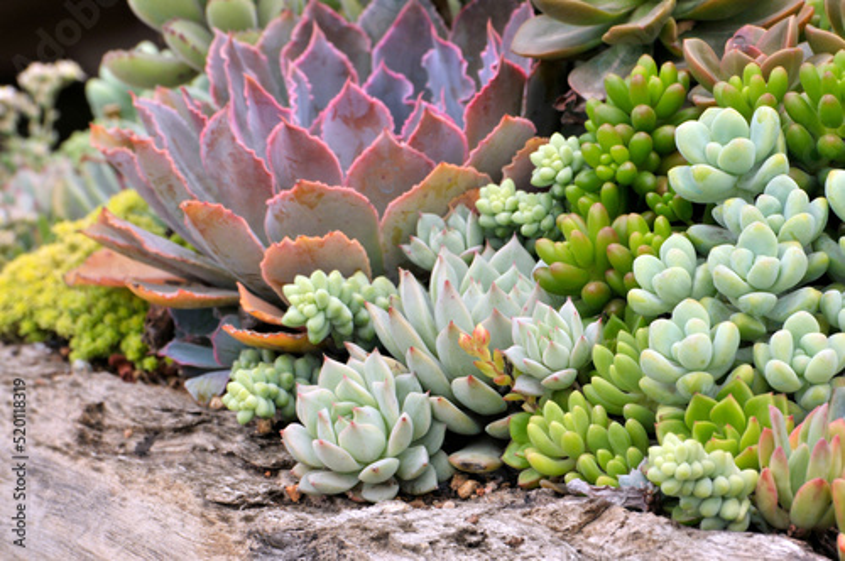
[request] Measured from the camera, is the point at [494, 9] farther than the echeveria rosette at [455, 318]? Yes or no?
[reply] Yes.
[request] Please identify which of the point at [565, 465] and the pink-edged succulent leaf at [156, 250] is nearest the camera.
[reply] The point at [565, 465].
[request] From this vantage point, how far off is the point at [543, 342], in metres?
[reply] 0.501 metres.
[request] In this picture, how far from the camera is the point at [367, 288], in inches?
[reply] 22.8 inches.
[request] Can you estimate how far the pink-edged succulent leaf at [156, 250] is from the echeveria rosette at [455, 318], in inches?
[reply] 7.5 inches.
